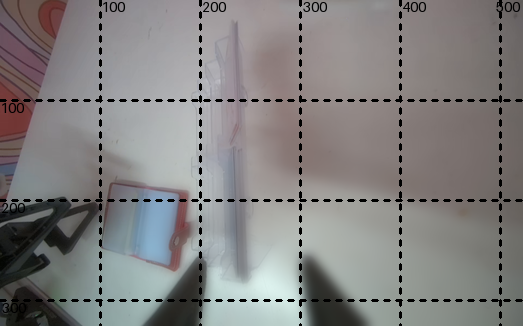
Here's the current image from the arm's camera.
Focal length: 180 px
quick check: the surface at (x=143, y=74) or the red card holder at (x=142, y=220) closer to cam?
It's the red card holder at (x=142, y=220).
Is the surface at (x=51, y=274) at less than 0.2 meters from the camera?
no
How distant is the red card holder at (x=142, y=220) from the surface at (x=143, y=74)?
Around 0.245 meters, point to point.
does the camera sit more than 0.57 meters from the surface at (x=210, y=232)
no
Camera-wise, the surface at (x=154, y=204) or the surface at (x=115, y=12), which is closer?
Should be the surface at (x=154, y=204).
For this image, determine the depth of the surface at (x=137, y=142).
0.308 meters.
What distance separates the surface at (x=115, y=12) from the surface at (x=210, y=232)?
Somewhere around 0.473 meters.
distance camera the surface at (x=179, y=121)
Depth: 0.291 meters.
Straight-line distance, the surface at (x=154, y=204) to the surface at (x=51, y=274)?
Looks like 0.270 meters.
